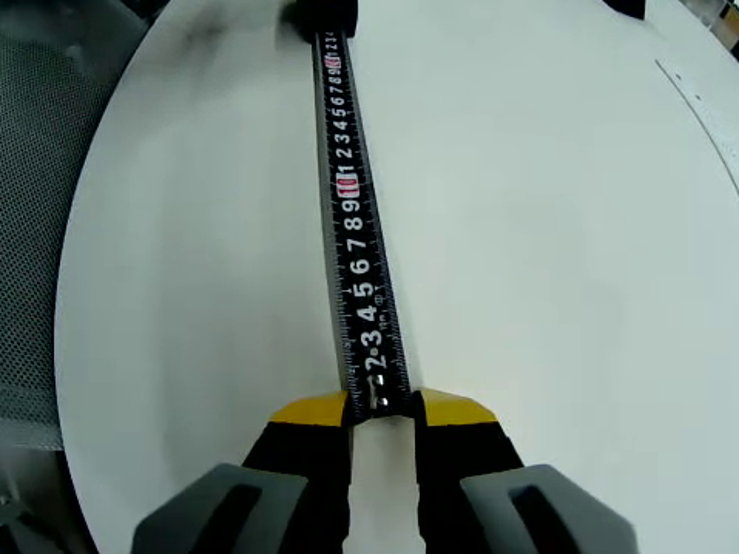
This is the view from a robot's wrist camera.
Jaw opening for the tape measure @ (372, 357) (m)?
0.024
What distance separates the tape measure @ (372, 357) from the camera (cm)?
11.7
